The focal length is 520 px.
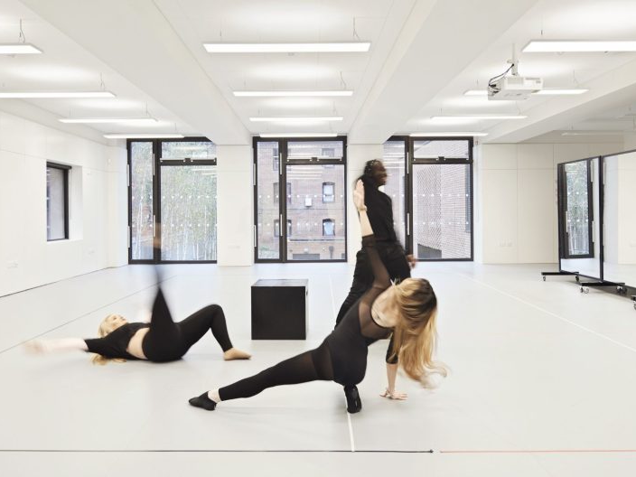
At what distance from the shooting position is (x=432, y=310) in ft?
8.60

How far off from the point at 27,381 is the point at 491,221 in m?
11.2

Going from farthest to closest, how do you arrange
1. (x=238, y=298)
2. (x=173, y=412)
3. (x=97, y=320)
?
(x=238, y=298)
(x=97, y=320)
(x=173, y=412)

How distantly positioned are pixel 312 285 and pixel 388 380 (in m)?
5.73

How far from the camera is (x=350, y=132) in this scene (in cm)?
1236

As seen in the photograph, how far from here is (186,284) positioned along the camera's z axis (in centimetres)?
902

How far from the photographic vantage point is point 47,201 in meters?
9.95

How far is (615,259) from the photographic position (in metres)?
7.68

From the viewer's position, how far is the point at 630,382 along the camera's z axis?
142 inches

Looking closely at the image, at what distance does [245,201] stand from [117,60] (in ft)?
22.9

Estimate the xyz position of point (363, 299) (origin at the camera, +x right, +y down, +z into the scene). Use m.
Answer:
(0.25, 0.33, 2.82)

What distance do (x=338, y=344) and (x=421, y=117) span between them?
29.5ft

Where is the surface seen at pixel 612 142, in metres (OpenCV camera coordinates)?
(7.32, -2.39, 12.90)

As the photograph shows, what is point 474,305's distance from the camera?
673cm

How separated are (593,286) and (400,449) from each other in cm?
696

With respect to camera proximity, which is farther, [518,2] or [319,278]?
[319,278]

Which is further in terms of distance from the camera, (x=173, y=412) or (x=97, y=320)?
(x=97, y=320)

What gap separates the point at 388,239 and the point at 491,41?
102 inches

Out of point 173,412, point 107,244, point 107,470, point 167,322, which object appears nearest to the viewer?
point 107,470

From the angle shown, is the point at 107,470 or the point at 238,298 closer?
the point at 107,470

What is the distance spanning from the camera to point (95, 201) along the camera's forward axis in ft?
38.4

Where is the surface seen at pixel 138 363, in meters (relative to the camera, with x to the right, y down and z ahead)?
(-1.44, 1.00, 4.15)

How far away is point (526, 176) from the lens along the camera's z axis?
1286cm
